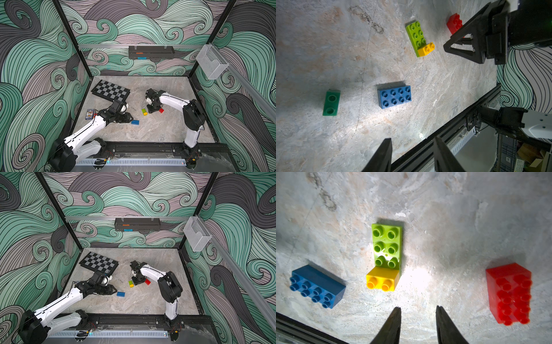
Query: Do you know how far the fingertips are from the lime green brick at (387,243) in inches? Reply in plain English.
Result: The gap from the gripper tips to the lime green brick at (387,243) is around 2.9 in.
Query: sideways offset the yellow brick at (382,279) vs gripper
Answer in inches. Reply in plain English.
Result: The lateral shift required before the jaws line up with the yellow brick at (382,279) is 1.4 in left.
